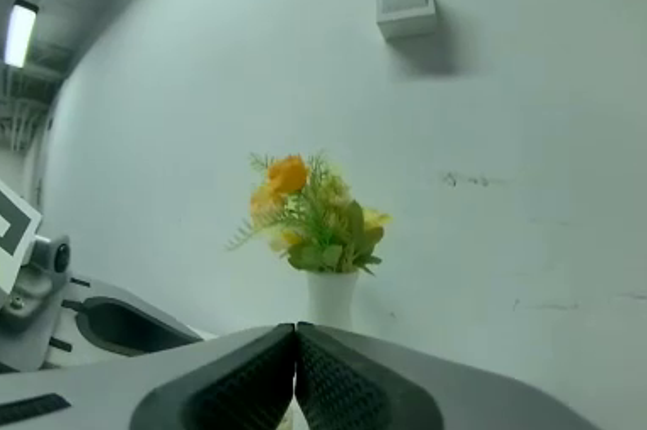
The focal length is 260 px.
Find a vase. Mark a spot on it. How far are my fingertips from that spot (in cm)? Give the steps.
Where the fingertips would meet: at (286, 303), depth ≈ 10.7 cm
Vase: at (332, 303), depth ≈ 23.5 cm
Forward = object depth - fingertip depth = 23.5 - 10.7 = 12.8 cm
Right of the fingertips ≈ 3.6 cm
Down from the fingertips ≈ 6.5 cm
Distance = √(forward² + right² + down²) = √(12.8² + 3.6² + 6.5²) = 14.8 cm
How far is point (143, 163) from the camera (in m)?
0.698
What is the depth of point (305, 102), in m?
0.431
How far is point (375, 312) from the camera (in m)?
0.323
